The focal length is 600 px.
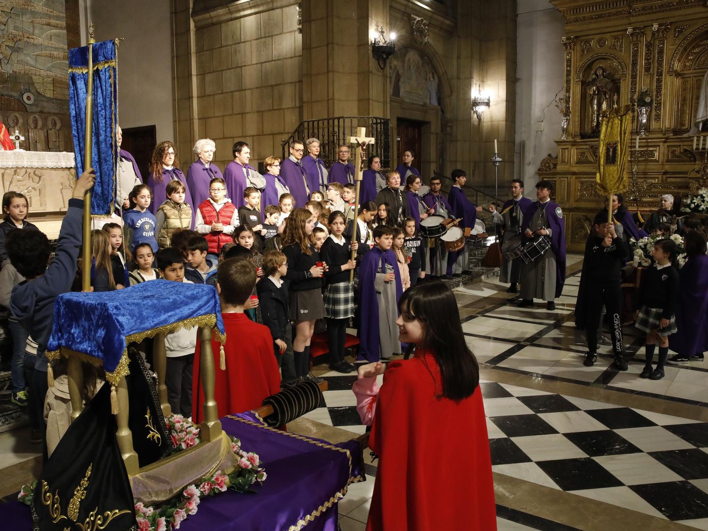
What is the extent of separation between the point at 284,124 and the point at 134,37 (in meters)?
5.18

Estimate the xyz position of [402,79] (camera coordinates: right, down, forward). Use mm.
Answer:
(1110, -4319, 13994)

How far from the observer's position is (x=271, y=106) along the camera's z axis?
13.4 m

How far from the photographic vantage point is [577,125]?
49.1 ft

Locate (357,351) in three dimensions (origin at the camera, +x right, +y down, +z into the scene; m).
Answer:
(0.04, 0.94, 6.54)

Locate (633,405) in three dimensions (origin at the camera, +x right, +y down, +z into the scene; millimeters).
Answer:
(2390, 1195, 5202)

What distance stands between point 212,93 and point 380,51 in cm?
440

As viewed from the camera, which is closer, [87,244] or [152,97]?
[87,244]

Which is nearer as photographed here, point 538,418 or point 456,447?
point 456,447

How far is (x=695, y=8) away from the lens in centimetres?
1334

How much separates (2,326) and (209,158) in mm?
2936

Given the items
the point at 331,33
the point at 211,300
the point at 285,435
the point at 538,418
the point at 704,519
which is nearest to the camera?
the point at 211,300

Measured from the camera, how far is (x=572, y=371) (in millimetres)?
6136

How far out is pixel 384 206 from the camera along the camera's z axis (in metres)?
8.10

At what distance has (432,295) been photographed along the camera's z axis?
2.19 m

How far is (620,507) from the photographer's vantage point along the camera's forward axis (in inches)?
139

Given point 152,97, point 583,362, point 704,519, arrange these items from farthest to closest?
1. point 152,97
2. point 583,362
3. point 704,519

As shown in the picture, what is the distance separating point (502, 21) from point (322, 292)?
42.1 feet

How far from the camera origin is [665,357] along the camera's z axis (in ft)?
19.7

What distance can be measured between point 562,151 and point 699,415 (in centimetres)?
1112

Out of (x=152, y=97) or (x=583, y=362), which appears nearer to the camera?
(x=583, y=362)

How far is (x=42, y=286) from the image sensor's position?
3099 mm

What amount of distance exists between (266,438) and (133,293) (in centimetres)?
85
